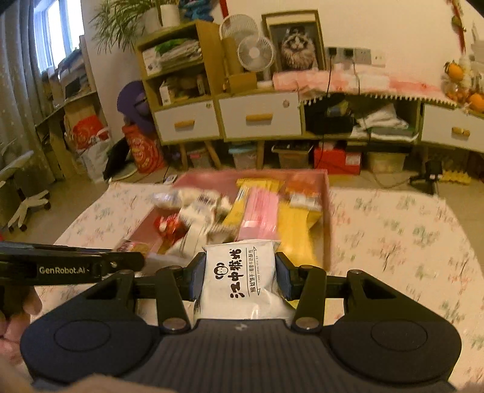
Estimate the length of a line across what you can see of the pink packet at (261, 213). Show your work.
True size ≈ 3.4 cm
Edge pixels: (244, 213), (277, 214)
Size in the image = √((277 - 244)² + (214 - 213)²) = 33 px
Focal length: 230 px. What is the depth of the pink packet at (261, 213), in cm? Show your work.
Distance = focal length · true size / size in the image = 230 · 3.4 / 33 = 23.7 cm
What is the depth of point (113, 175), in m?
1.515
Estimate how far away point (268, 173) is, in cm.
36.0
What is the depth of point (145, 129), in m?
1.225
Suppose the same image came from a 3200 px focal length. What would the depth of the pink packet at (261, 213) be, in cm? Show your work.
Distance = focal length · true size / size in the image = 3200 · 3.4 / 33 = 329.7 cm
